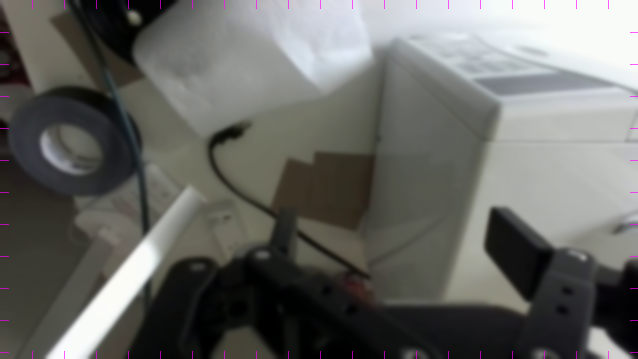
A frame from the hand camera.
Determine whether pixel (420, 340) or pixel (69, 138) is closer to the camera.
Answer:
pixel (420, 340)
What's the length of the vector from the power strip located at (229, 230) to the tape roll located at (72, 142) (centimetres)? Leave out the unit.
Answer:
27.0
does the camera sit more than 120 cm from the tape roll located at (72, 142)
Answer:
No.
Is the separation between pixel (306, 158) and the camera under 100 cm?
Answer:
Yes.
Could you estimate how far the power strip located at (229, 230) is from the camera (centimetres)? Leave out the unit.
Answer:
62.3
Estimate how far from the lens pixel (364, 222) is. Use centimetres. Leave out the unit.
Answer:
66.2
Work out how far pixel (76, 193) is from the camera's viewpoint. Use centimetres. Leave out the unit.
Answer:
54.6
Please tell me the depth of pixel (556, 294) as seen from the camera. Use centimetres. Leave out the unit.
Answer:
9.0
